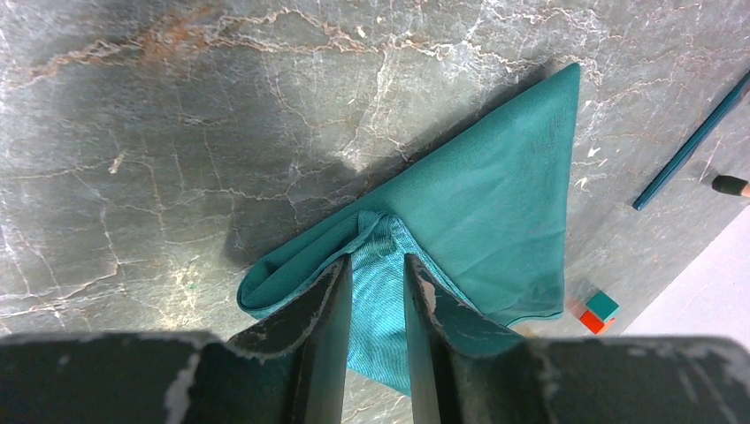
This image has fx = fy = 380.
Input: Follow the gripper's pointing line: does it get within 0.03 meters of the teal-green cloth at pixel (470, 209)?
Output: no
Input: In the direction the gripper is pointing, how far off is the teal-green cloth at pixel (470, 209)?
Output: 0.044 meters
